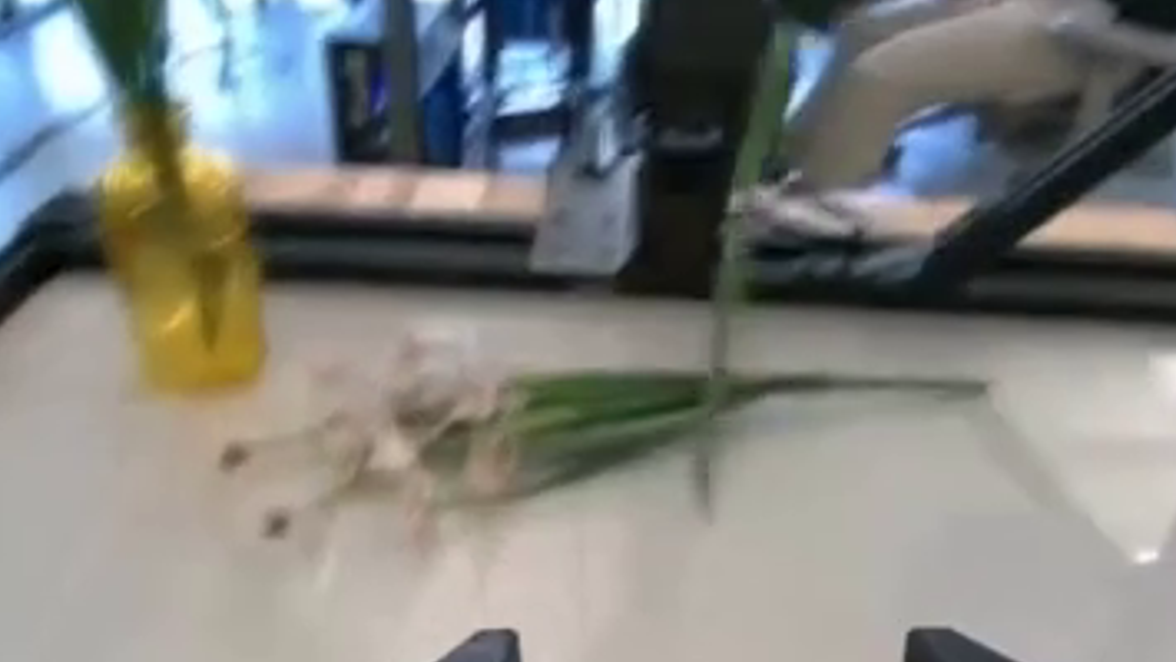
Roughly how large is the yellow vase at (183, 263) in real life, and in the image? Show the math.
Physical size ≈ 12.6 cm
Edge pixels: (152, 111), (210, 390)
Size in the image = √((210 − 152)² + (390 − 111)²) = 285 px
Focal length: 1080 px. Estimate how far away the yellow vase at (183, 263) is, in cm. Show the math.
Distance from the camera = focal length × physical size / size in the image = 1080 × 12.6 / 285 = 47.7 cm
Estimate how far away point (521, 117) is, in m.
2.818
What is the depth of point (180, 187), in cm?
47.4
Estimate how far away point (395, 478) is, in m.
0.462
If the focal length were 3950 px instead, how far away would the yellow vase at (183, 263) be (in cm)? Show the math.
Distance from the camera = focal length × physical size / size in the image = 3950 × 12.6 / 285 = 174.6 cm
